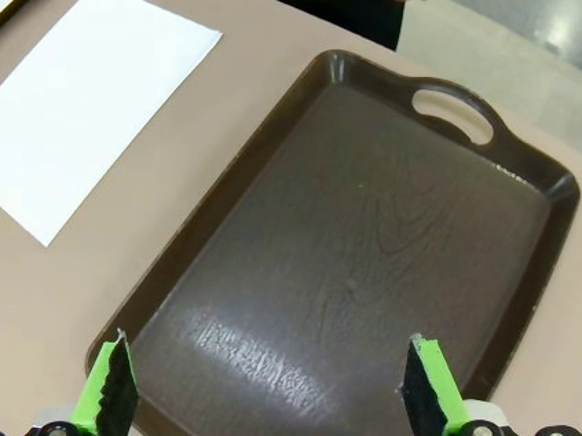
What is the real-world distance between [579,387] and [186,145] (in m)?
0.435

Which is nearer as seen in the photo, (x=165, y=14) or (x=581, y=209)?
(x=581, y=209)

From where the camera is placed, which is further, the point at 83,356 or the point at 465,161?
the point at 465,161

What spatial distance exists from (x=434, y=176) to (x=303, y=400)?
22.8cm

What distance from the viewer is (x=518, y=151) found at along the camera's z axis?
429 millimetres

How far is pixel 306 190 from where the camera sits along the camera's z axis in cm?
44.3

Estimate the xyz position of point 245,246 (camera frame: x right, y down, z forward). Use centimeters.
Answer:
(-3.9, 2.5, 42.7)

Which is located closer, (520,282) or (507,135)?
(520,282)

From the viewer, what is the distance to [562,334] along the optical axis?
39.2 cm

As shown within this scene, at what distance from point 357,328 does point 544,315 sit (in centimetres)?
17.2

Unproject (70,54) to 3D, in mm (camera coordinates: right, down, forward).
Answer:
(-262, -195, 532)

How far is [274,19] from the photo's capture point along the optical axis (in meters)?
0.528

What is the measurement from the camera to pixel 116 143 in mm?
481

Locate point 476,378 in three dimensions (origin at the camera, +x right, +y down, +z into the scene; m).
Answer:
(0.151, 0.130, 0.370)

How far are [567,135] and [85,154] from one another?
155.2cm

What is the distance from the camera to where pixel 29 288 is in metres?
0.430

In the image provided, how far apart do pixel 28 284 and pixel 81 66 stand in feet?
0.845

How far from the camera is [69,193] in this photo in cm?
46.4

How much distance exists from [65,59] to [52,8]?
107mm

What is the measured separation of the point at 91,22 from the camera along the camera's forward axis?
548 millimetres

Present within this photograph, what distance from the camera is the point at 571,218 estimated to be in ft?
1.303

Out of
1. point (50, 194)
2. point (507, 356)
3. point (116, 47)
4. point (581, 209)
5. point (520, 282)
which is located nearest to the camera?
point (507, 356)

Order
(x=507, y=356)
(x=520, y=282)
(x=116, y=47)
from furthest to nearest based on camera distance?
1. (x=116, y=47)
2. (x=520, y=282)
3. (x=507, y=356)
